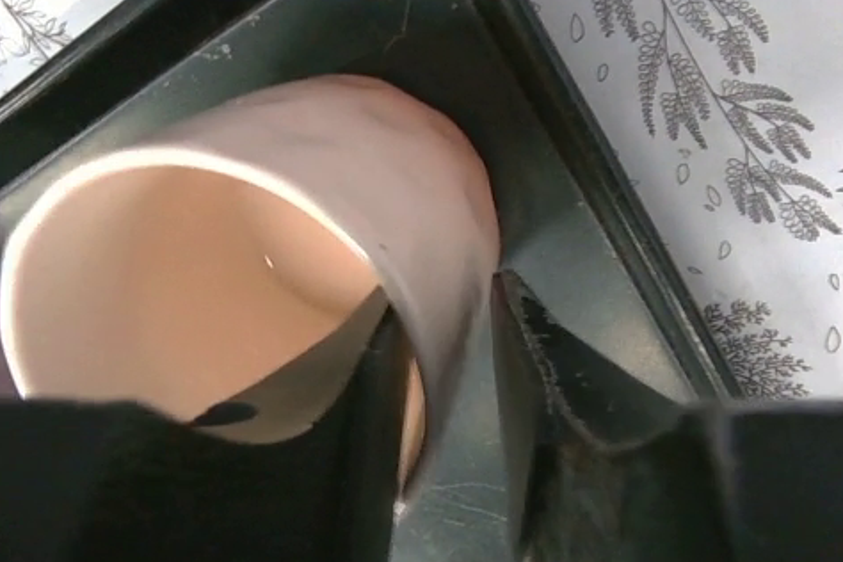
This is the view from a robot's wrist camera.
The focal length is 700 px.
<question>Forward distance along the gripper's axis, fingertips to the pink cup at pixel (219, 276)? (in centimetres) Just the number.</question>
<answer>2.0</answer>
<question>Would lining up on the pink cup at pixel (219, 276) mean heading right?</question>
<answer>No.</answer>
